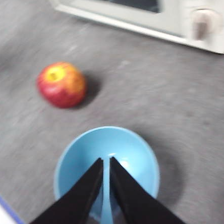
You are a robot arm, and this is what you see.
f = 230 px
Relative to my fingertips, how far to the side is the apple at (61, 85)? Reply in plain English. Best guess: 6.5 centimetres left.
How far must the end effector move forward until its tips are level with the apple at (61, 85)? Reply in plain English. 22.5 centimetres ahead.
